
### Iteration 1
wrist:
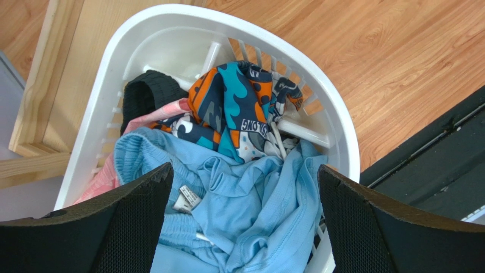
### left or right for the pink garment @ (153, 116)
Left.

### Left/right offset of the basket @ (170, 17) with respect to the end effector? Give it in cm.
Left 8.8 cm.


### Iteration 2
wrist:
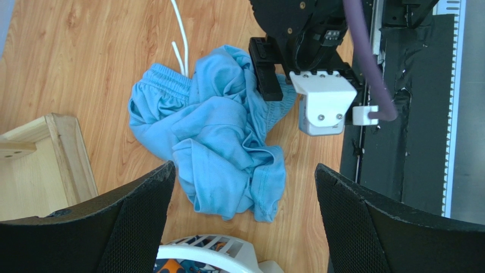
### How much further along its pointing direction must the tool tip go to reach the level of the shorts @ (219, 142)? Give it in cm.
12.9 cm.

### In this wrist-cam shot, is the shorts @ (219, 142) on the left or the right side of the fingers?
Left.

